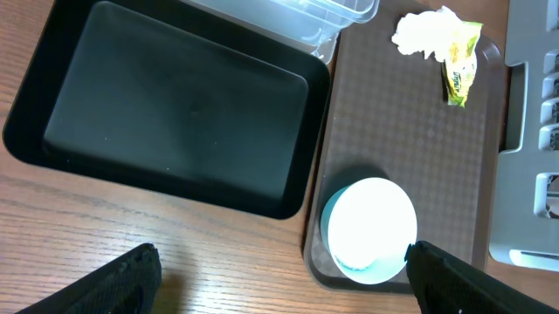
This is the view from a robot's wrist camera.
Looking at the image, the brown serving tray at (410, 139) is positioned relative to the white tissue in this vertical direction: down.
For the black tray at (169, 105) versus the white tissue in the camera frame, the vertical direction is down.
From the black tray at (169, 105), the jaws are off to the right as seen in the photo.
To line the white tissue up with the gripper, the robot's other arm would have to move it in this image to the left.
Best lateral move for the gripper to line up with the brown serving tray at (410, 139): right.
